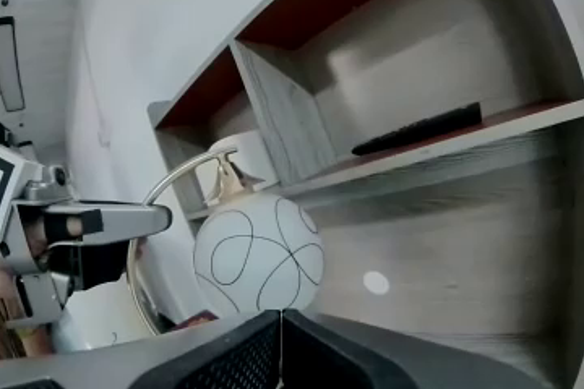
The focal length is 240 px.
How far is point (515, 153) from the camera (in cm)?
23.7
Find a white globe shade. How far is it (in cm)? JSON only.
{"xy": [257, 248], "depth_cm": 19.8}
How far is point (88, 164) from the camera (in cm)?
181.5
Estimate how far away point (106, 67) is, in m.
0.99
